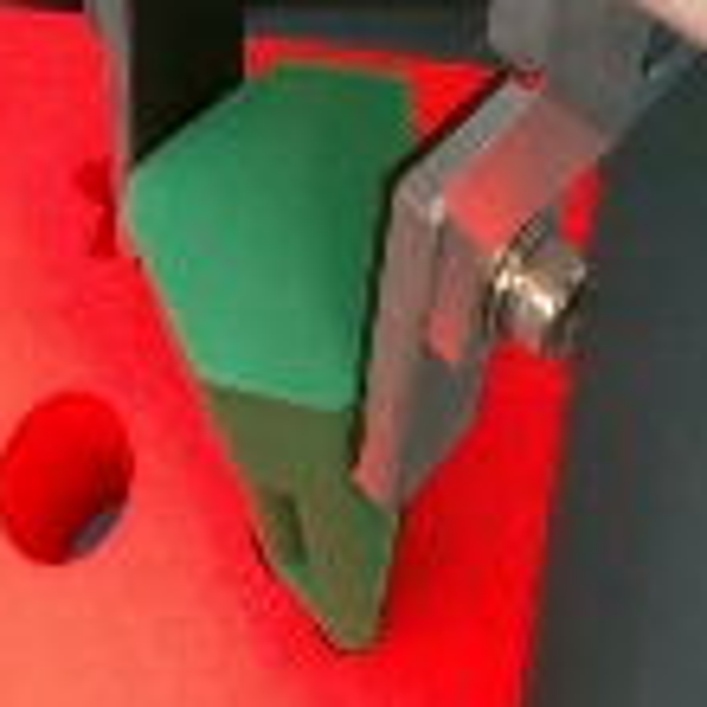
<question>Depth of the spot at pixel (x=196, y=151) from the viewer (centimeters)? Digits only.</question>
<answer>14.5</answer>
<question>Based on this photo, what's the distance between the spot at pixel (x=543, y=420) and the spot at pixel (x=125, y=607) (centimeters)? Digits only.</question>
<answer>10.1</answer>
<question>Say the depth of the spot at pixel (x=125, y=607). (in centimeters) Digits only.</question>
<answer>22.3</answer>
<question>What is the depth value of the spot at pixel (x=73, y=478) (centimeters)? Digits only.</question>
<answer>27.0</answer>
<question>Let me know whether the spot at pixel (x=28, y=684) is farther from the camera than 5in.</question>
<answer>yes</answer>
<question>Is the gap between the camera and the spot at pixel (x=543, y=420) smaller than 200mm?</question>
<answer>no</answer>
